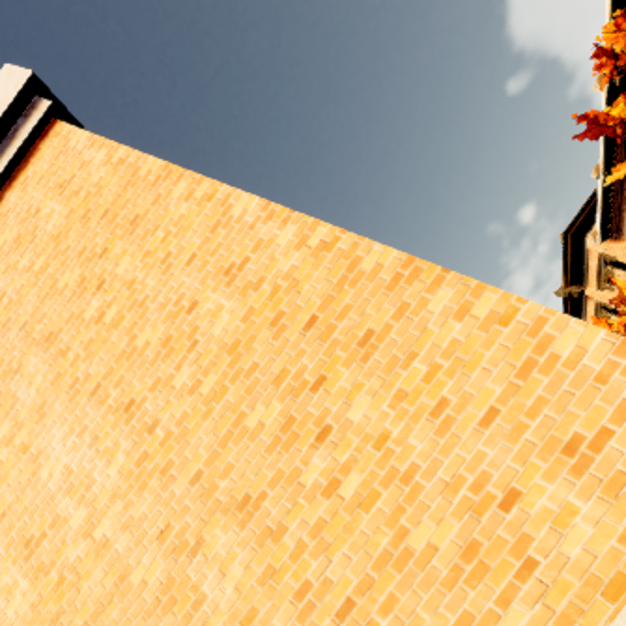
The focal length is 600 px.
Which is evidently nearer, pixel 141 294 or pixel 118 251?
pixel 141 294

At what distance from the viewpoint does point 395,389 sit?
327 cm

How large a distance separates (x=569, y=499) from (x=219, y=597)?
5.74 feet

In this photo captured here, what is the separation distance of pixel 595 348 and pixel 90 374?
3091 millimetres

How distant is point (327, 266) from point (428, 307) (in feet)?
2.31

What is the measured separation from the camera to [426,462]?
302 centimetres

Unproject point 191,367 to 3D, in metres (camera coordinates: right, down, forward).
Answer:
(-0.80, 0.35, 3.84)

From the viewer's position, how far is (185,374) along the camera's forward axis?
382cm

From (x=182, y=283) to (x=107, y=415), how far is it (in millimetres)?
1076

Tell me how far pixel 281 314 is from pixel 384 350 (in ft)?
2.35

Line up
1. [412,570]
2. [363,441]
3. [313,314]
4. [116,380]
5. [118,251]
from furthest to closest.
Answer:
[118,251] → [116,380] → [313,314] → [363,441] → [412,570]

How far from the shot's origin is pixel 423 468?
3.01 metres

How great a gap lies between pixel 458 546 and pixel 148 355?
2.32 m

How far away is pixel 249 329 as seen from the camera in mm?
3812

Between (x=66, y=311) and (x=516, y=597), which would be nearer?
(x=516, y=597)

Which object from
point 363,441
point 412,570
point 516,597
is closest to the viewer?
point 516,597

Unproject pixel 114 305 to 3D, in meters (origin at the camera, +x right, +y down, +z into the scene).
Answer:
(-1.50, -0.06, 4.38)

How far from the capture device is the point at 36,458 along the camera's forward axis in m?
3.94

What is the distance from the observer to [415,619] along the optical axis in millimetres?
2670

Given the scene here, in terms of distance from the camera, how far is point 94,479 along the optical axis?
3.67m

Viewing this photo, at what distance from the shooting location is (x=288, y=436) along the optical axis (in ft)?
11.0

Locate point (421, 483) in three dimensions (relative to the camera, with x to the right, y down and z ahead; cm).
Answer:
(52, 84, 298)
